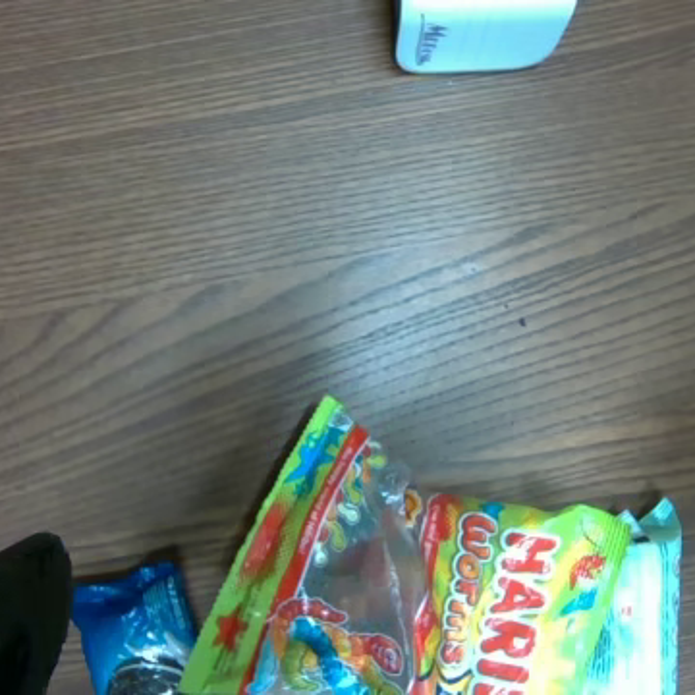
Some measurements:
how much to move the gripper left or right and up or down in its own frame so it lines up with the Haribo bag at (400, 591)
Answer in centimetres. right 0.5 centimetres; down 17.7 centimetres
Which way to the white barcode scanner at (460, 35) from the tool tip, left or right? right
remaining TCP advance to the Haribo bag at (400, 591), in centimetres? about 16.0 centimetres
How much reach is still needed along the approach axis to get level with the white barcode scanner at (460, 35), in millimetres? about 288 millimetres
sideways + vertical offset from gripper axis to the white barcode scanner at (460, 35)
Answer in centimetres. right 3.5 centimetres; up 7.6 centimetres
